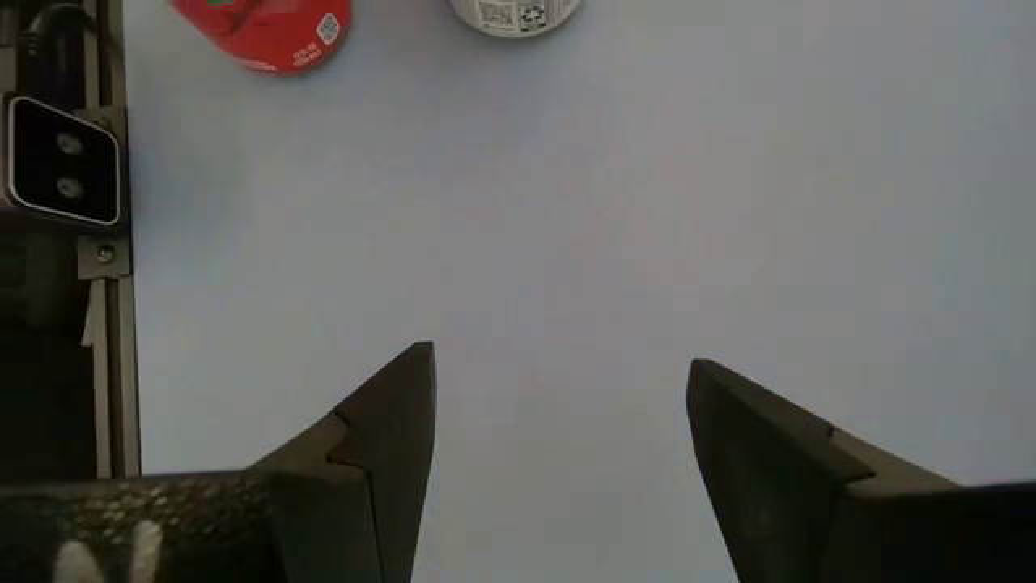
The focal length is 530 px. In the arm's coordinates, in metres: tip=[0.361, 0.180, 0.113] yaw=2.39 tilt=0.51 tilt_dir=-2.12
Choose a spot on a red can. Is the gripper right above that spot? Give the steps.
Red can: pixel (282, 34)
Going straight down, the gripper lands at: (581, 376)
Gap right in the image ≈ -0.117 m
Gap up in the image ≈ 0.136 m
Image right, in the arm's axes = (cos(yaw), sin(yaw)) = (cos(2.39), sin(2.39)) = (-0.731, 0.683)
Image up, in the arm's axes = (-sin(yaw), cos(yaw)) = (-0.683, -0.731)
Move = gap right * image right + gap up * image up = -0.117 * (-0.731, 0.683) + 0.136 * (-0.683, -0.731) = (-0.007, -0.179) m
Target = tip + move = (0.361, 0.180) + (-0.007, -0.179) = (0.354, 0.001) m
Distance to move = sqrt((-0.007)^2 + (-0.179)^2) = 0.179 m
Lined up (within 0.02 m)? 0.179 >= 0.02, so no
